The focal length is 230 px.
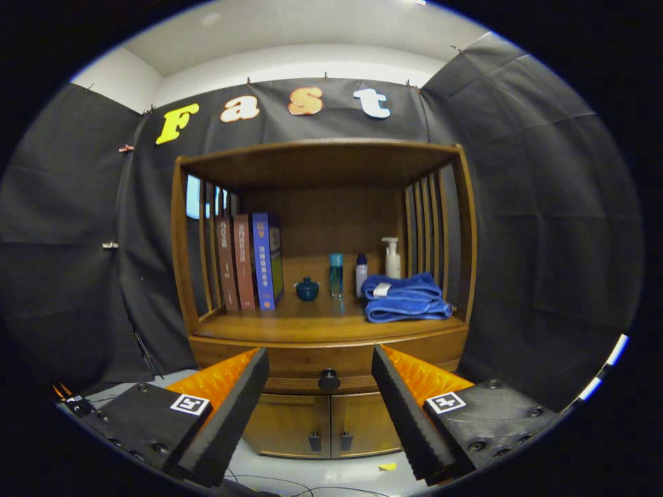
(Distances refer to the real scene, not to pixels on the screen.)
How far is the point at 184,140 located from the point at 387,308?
1382mm

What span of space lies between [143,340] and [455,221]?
1.851m

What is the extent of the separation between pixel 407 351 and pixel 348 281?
0.380 m

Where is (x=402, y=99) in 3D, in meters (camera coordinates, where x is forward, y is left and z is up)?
(1.084, -0.464, 1.093)

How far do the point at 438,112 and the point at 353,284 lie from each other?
1276 millimetres

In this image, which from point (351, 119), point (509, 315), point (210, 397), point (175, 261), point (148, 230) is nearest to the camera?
point (210, 397)

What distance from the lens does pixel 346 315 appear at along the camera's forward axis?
47.4cm

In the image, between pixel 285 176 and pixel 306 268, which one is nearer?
pixel 285 176

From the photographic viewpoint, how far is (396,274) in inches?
23.81

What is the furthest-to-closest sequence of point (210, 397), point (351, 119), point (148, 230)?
point (351, 119), point (148, 230), point (210, 397)

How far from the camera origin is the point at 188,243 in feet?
3.129

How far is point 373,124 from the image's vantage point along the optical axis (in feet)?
3.491

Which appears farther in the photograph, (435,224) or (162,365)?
(162,365)

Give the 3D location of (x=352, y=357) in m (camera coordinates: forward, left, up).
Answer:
(0.344, -0.038, -0.212)

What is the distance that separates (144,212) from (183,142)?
0.507m

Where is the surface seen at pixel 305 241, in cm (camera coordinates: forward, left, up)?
(69.4, 8.0, 2.4)

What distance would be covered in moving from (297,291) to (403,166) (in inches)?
17.81

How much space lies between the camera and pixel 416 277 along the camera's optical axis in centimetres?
52.1

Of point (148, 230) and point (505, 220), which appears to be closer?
point (505, 220)

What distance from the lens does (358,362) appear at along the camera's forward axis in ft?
1.132

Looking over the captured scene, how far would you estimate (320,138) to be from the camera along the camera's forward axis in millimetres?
1038

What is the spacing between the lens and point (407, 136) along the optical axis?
3.543 feet

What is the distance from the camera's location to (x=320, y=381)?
0.325 metres
